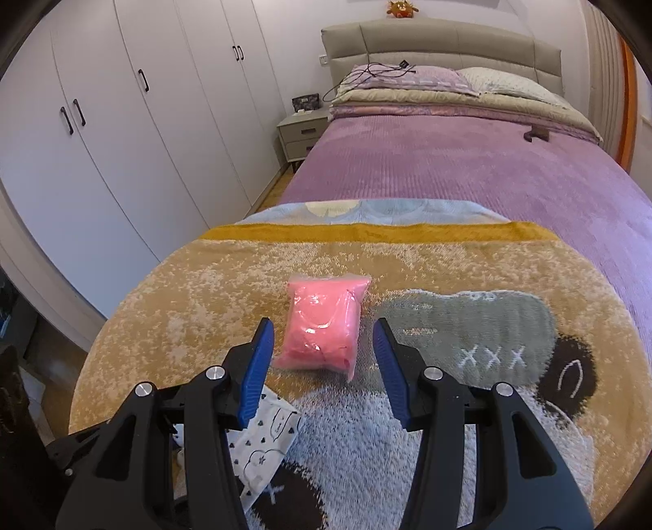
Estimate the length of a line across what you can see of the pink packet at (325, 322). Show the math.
Physical size: about 4.1 cm
Edges: (287, 316), (358, 328)
Size in the image = sqrt((358 - 287)^2 + (328 - 316)^2) = 72 px
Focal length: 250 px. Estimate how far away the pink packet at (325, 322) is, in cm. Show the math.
Depth = focal length * physical size / size in the image = 250 * 4.1 / 72 = 14.2 cm
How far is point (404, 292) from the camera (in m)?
0.156
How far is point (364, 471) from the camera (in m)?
0.094
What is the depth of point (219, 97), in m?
1.107
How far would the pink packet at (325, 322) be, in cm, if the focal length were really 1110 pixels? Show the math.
Depth = focal length * physical size / size in the image = 1110 * 4.1 / 72 = 63.2 cm
